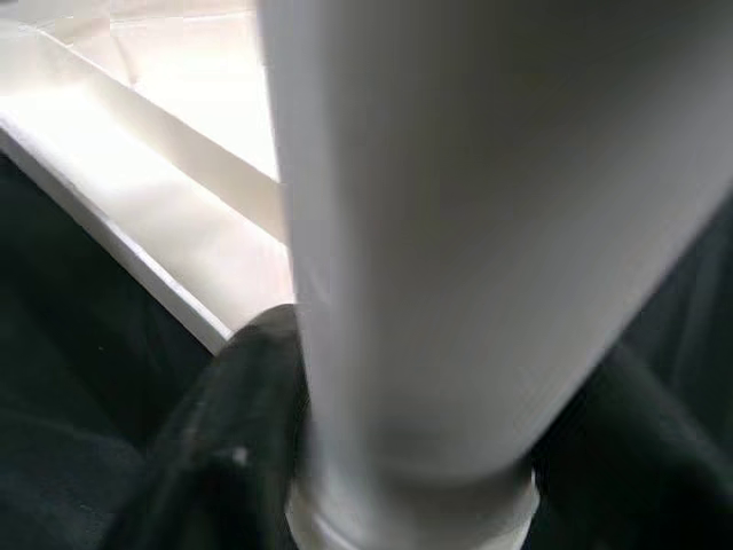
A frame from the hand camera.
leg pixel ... (x=436, y=230)
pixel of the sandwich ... can't see any sandwich
